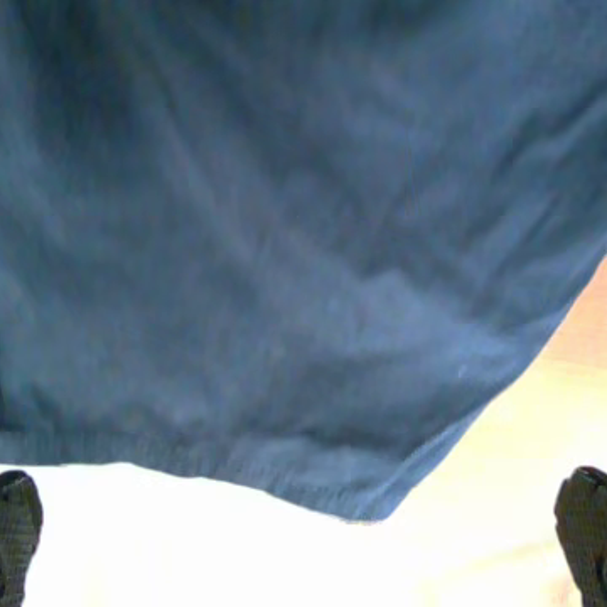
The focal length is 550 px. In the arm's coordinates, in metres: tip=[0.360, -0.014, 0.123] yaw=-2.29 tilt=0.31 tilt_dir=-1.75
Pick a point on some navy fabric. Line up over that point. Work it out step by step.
Navy fabric: at (306, 194)
Where the gripper would land: (209, 292)
Error right in the picture ~ 0.040 m
Error up in the picture ~ 0.038 m
Picture right, in the arm's axes = (cos(yaw), sin(yaw)) = (cos(-2.29), sin(-2.29)) = (-0.659, -0.752)
Picture up, in the arm's axes = (-sin(yaw), cos(yaw)) = (0.752, -0.659)
Move = error right * picture right + error up * picture up = 0.040 * (-0.659, -0.752) + 0.038 * (0.752, -0.659) = (0.002, -0.055) m
Goal = tip + move = (0.360, -0.014) + (0.002, -0.055) = (0.362, -0.069) m
Distance to move = sqrt(0.002**2 + (-0.055)**2) = 0.055 m
Lined up before moving (within 0.02 m)? 0.055 >= 0.02, so no
